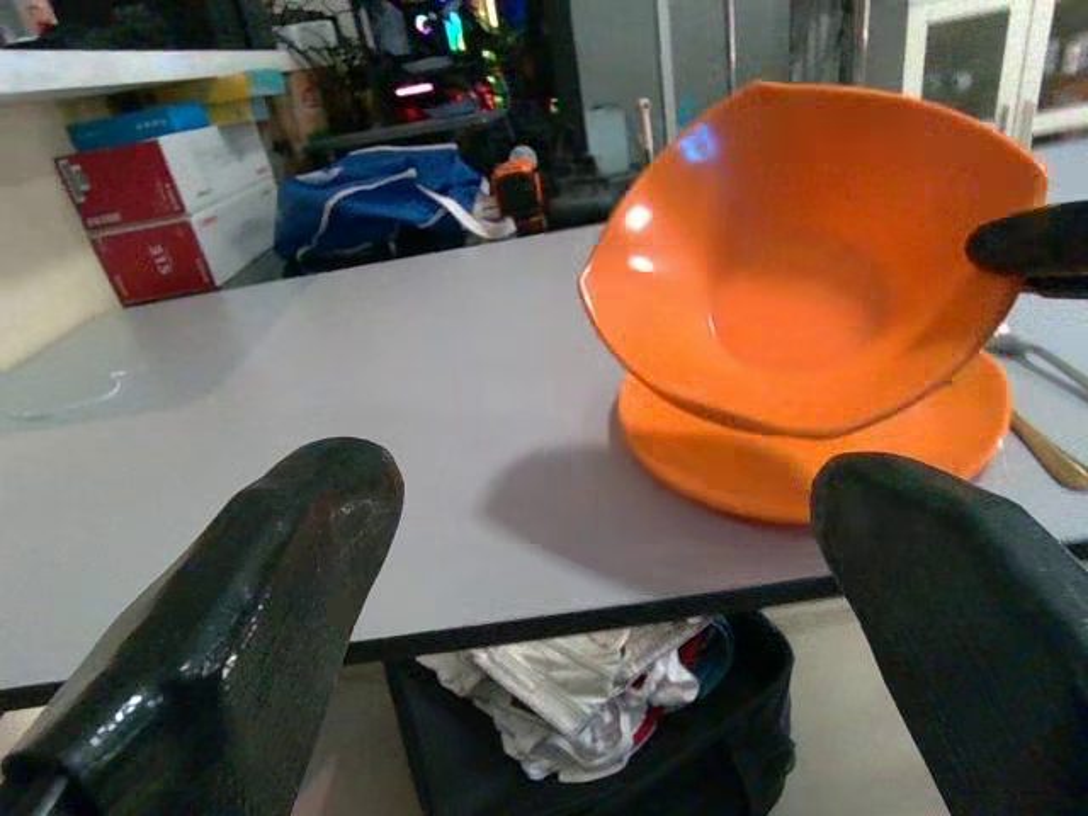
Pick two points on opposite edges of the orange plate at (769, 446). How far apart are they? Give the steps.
Actual size ≈ 19.5 cm
Edge pixels: (635, 455), (1003, 432)
Apparent size = √((1003 - 635)² + (455 - 432)²) = 369 px
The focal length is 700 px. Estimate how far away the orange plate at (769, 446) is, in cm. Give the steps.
Depth = focal length × actual size / apparent size = 700 × 19.5 / 369 = 37.0 cm
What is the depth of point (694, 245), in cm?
39.0
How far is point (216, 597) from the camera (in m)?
0.062
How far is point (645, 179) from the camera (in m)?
0.388
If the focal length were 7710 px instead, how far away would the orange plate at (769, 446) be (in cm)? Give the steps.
Depth = focal length × actual size / apparent size = 7710 × 19.5 / 369 = 407.4 cm
